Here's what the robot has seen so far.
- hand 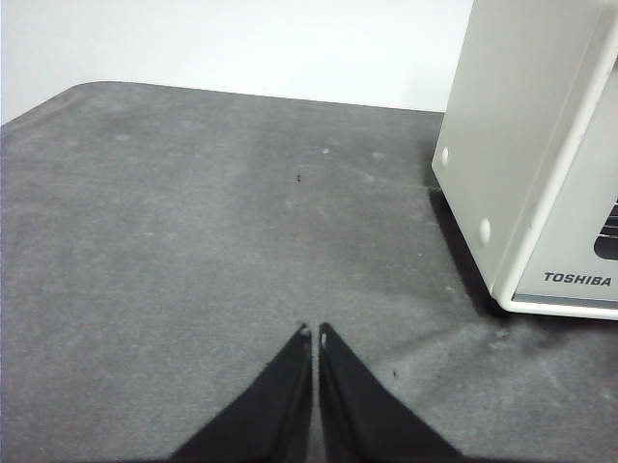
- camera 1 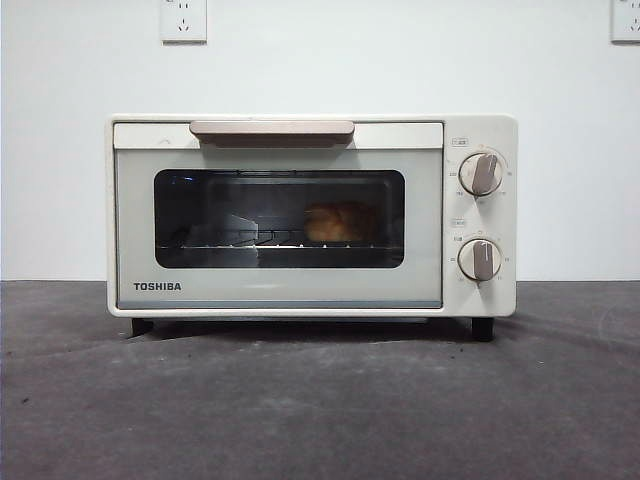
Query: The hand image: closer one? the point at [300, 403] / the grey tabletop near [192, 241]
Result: Looks like the point at [300, 403].
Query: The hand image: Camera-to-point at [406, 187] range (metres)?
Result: Somewhere near 0.460m.
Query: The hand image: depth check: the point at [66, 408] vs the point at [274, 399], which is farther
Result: The point at [66, 408], it's more distant.
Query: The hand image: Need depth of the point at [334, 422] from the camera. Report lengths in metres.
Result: Close to 0.085m.
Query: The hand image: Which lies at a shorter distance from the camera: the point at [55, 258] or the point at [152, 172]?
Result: It looks like the point at [55, 258] is nearer.
